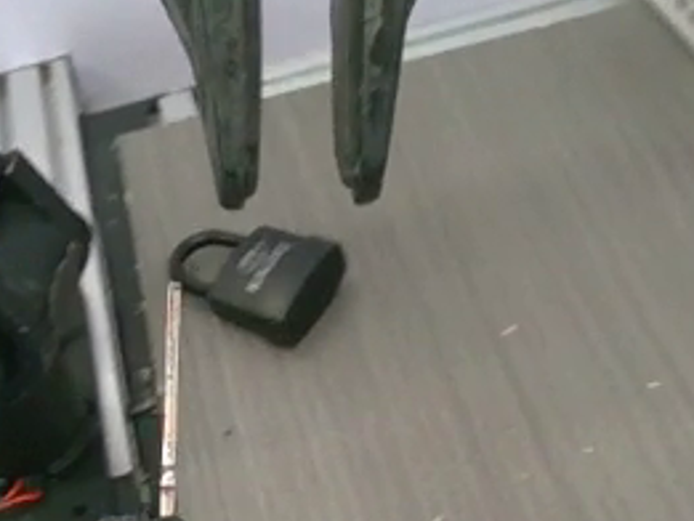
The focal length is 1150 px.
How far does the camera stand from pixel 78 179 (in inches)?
26.36

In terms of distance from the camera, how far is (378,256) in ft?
1.964

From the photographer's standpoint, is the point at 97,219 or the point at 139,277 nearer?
the point at 139,277

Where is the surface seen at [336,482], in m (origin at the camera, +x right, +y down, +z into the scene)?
(-0.005, 0.098, 0.503)

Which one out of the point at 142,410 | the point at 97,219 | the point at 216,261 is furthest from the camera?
the point at 97,219

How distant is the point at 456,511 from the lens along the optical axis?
1.599 ft

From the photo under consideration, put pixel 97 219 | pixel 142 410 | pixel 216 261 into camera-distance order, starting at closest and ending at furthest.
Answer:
pixel 142 410 < pixel 216 261 < pixel 97 219

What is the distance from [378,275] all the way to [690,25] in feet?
0.752

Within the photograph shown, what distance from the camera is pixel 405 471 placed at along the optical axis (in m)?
0.504

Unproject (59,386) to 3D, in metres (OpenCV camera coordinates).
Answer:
(-0.125, 0.054, 0.488)

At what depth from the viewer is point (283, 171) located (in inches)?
25.78

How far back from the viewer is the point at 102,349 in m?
0.571

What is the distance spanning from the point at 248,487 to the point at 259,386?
5.7 centimetres

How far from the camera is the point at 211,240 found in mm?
605

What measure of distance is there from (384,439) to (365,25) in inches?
14.58

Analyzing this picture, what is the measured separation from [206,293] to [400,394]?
4.33 inches

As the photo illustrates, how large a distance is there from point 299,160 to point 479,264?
0.427 feet

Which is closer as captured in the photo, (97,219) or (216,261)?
(216,261)

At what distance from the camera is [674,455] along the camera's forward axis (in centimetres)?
49.6

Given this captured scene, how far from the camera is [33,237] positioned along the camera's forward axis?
0.440 meters

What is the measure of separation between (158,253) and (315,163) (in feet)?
0.339

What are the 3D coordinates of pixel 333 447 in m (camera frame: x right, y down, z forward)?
(-0.007, 0.084, 0.516)
